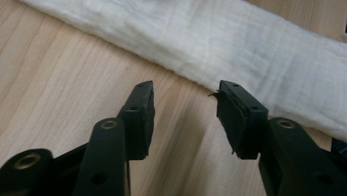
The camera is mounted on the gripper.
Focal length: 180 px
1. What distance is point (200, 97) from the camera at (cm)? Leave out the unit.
13
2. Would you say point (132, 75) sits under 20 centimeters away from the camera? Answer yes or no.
Yes.
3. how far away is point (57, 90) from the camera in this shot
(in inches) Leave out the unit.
5
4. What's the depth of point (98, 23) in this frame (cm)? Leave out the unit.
13
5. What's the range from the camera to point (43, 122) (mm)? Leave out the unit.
116
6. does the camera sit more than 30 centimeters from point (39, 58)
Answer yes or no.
No.
